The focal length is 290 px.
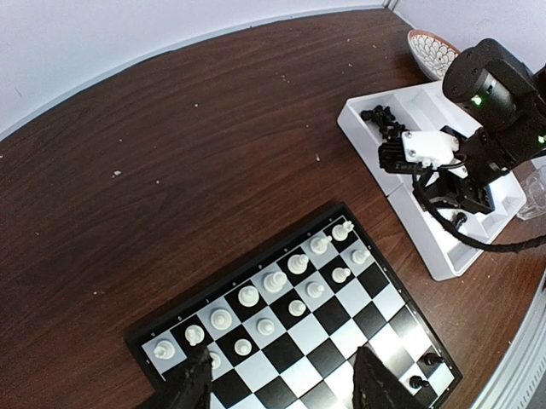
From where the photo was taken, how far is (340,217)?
32.0 cm

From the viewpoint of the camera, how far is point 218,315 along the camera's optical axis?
25.5 centimetres

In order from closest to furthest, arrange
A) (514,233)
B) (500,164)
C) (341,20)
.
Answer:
(500,164) < (514,233) < (341,20)

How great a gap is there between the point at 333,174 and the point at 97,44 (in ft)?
1.302

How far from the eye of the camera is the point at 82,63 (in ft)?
1.063

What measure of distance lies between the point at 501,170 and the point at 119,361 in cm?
44.0

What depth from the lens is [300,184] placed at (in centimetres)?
34.5

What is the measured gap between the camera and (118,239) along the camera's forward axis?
0.914 ft

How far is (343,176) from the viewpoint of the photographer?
1.186ft

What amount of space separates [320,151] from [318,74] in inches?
6.09

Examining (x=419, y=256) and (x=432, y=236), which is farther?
(x=419, y=256)

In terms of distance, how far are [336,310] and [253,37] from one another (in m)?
0.446

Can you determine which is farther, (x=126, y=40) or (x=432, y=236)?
(x=126, y=40)

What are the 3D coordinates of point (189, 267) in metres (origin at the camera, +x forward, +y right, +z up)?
(0.285, -0.094, -0.056)

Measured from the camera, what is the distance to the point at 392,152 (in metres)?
0.274

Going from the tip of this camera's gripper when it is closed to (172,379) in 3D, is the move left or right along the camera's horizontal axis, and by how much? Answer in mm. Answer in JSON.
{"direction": "left", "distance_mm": 32}

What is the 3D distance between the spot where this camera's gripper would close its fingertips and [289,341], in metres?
0.183

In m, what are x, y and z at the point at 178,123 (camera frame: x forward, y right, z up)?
(0.344, -0.132, 0.117)

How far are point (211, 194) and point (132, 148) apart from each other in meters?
0.121

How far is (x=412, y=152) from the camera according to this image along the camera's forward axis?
261 mm

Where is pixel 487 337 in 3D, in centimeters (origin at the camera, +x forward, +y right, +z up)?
(31.8, 30.4, -18.3)

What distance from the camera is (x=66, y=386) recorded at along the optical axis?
20.8 centimetres

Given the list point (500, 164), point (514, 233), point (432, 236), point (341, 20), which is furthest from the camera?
point (341, 20)

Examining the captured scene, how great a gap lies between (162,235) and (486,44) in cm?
36.6

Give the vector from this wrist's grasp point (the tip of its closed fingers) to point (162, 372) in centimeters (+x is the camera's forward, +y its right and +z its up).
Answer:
(13.4, -11.2, -9.8)

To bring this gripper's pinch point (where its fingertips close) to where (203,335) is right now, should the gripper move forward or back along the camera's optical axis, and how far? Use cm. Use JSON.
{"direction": "forward", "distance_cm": 15.3}

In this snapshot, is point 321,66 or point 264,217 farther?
point 321,66
